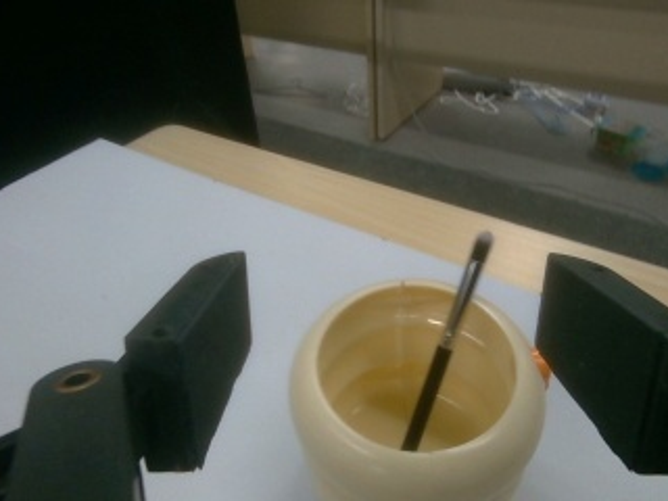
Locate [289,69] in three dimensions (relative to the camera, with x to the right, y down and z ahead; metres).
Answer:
(-0.232, -0.944, 2.376)

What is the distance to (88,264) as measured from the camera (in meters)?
0.393

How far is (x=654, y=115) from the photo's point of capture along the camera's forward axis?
176.1cm

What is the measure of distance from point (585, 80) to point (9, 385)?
152.2 centimetres

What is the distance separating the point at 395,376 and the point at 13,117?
915 millimetres

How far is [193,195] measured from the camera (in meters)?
0.456

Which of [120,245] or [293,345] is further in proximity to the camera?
[120,245]

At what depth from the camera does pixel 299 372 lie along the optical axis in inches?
7.34

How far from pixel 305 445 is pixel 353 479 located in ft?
0.079

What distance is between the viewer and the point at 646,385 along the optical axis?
0.067 metres

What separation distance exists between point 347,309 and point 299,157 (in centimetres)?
163.8

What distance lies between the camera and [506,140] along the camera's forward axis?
1.777 metres

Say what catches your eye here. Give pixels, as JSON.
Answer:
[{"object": "brush", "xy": [447, 345]}]

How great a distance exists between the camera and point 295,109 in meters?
2.094

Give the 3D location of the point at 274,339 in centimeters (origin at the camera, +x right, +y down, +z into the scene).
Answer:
(-4.1, 6.1, 31.6)

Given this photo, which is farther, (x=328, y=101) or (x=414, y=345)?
(x=328, y=101)

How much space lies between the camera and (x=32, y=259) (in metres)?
0.401
